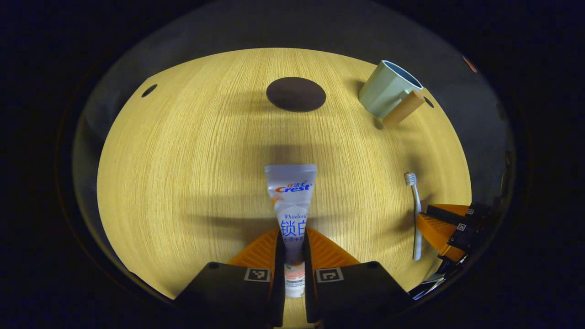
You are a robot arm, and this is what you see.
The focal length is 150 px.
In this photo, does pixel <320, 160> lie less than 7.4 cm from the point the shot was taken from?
no
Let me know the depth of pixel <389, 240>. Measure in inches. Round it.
Approximately 6 in.
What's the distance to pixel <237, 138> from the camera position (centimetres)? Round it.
Close to 18 cm.
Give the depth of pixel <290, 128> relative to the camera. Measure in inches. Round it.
8 in, roughly.
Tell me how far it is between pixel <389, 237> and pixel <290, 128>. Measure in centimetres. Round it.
Just about 23 cm.
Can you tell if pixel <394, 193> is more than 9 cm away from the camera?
yes
